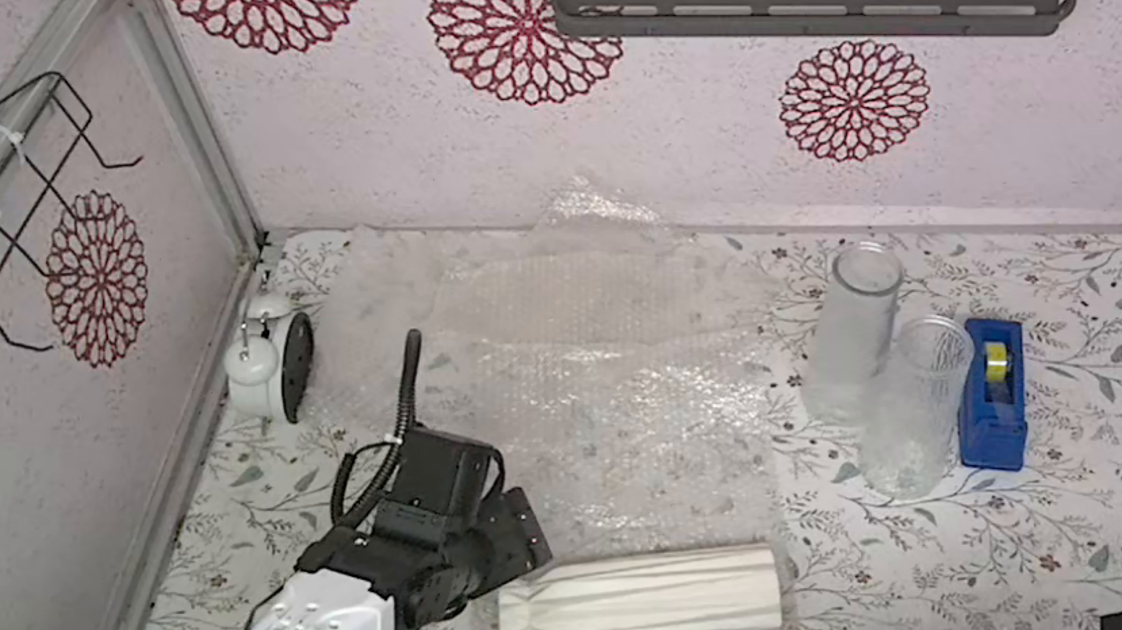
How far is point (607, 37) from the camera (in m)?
1.08
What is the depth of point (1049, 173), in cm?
122.6
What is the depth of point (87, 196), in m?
0.96
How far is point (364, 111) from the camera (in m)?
1.14
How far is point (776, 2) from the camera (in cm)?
95.1
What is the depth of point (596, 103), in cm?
114.8
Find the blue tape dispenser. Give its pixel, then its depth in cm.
(992, 427), 98.1 cm
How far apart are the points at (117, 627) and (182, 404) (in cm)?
26.3
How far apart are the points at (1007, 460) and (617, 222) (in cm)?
52.9
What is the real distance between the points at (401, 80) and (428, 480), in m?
0.58
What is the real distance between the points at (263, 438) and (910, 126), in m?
0.80
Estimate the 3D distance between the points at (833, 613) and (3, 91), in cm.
83.6
